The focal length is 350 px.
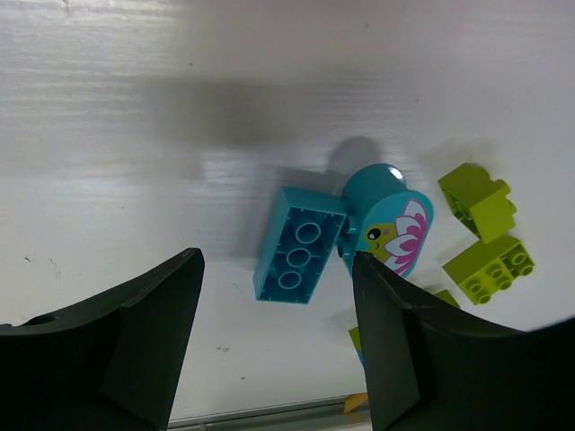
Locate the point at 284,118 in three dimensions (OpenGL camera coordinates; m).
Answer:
(-0.001, 0.047, -0.166)

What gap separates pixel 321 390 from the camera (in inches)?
11.82

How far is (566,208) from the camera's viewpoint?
0.236m

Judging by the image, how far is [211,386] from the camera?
0.268 m

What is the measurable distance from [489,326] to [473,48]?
145mm

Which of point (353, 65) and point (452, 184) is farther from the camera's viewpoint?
point (452, 184)

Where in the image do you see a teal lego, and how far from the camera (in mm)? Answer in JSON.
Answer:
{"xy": [298, 245], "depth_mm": 182}

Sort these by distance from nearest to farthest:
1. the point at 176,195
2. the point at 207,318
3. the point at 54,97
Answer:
the point at 54,97 < the point at 176,195 < the point at 207,318

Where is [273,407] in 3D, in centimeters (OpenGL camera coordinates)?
(-1.2, -16.2, -30.1)

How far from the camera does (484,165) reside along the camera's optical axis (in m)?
0.203

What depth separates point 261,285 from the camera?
191 millimetres

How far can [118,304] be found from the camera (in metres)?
0.086

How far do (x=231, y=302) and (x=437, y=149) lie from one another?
0.152m

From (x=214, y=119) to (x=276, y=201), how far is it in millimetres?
53

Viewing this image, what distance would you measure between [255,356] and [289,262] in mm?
109

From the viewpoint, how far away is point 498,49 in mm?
167

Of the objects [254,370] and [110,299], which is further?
[254,370]

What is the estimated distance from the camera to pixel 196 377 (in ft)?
0.851
